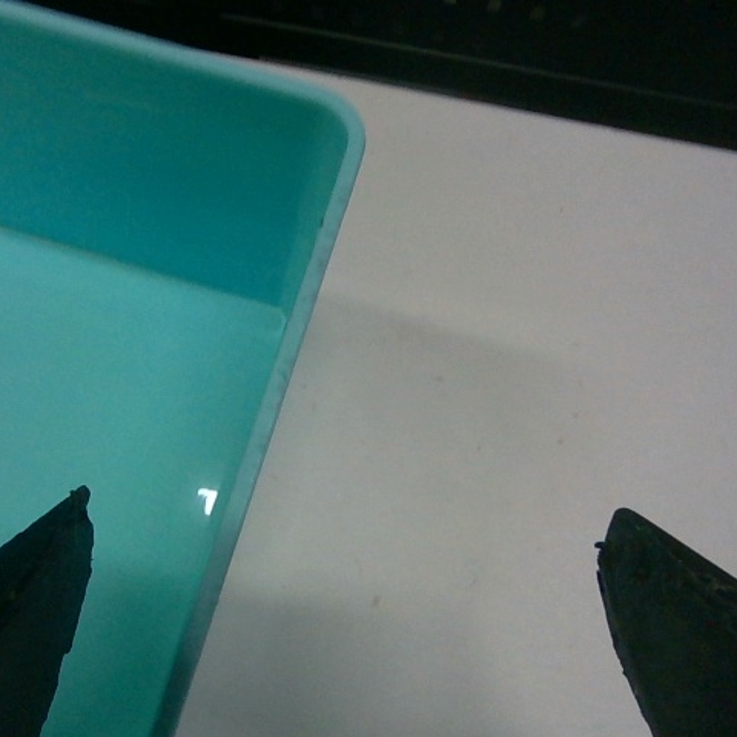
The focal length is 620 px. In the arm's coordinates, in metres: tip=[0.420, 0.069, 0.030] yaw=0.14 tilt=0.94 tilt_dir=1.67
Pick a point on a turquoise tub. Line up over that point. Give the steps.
Turquoise tub: at (63, 223)
Going straight down, the gripper lands at: (305, 582)
Gap right in the image ≈ -0.087 m
Gap up in the image ≈ 0.116 m
Image right, in the arm's axes = (cos(yaw), sin(yaw)) = (cos(0.14), sin(0.14)) = (0.990, 0.140)
Image up, in the arm's axes = (-sin(yaw), cos(yaw)) = (-0.140, 0.990)
Move = gap right × image right + gap up × image up = -0.087 × (0.990, 0.140) + 0.116 × (-0.140, 0.990) = (-0.102, 0.103) m
Target = tip + move = (0.420, 0.069) + (-0.102, 0.103) = (0.318, 0.172) m
Distance to move = √((-0.102)² + 0.103²) = 0.145 m
Lined up to begin with (within 0.02 m)? 0.145 ≥ 0.02, so no
